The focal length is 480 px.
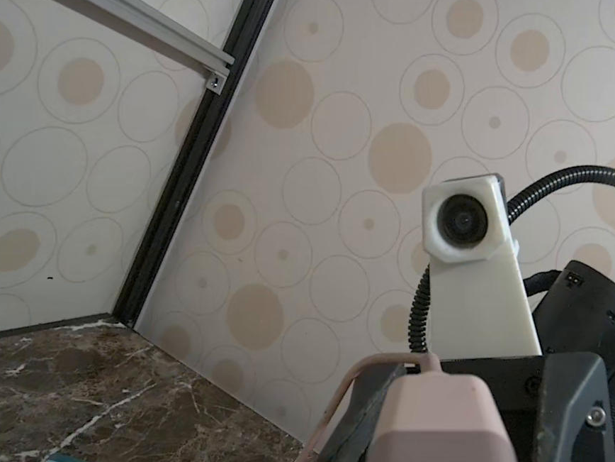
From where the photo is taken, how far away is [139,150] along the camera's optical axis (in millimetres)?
823

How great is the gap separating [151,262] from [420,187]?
0.478m

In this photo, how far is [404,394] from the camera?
3.84 inches

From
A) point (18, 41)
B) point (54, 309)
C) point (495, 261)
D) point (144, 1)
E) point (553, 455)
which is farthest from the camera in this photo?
point (54, 309)

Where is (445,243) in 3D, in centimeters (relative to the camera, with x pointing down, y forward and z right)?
(0.5, 19.8, 6.0)

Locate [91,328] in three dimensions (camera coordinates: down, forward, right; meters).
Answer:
(0.141, 0.824, -0.307)

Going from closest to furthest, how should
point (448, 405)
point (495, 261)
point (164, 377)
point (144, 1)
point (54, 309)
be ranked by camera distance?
point (448, 405)
point (495, 261)
point (144, 1)
point (164, 377)
point (54, 309)

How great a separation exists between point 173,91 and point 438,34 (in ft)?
1.356

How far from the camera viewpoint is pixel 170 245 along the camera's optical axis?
926 millimetres

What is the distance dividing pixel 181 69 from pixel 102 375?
16.65 inches

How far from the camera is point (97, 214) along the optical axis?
0.821 meters

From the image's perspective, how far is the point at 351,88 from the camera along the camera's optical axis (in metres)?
0.790

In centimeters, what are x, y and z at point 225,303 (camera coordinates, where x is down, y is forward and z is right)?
(11.8, 88.3, -12.8)

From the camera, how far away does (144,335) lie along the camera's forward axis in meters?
0.948

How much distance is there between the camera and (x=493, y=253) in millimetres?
189

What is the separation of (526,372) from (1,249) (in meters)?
0.719

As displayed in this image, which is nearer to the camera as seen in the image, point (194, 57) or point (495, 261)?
point (495, 261)

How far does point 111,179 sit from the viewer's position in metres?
0.808

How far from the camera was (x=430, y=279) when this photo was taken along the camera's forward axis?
20.9cm

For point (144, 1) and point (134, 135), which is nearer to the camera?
point (144, 1)

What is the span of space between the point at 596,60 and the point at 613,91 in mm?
50

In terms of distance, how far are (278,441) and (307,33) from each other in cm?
60.0

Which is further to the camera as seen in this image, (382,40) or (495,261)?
(382,40)
